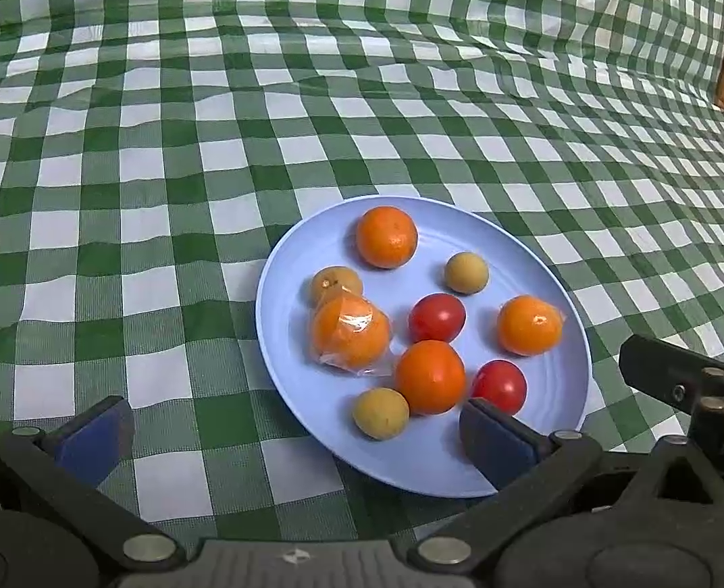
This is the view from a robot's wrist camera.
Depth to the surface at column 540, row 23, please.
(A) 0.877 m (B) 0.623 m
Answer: B
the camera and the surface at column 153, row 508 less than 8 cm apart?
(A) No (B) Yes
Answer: A
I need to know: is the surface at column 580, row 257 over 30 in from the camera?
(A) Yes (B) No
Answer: B
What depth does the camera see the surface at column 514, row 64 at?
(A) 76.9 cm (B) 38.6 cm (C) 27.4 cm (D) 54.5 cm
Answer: D
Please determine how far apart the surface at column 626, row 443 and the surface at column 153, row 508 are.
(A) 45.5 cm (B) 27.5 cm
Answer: B
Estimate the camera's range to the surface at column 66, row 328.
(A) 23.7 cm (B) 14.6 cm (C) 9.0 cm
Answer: A
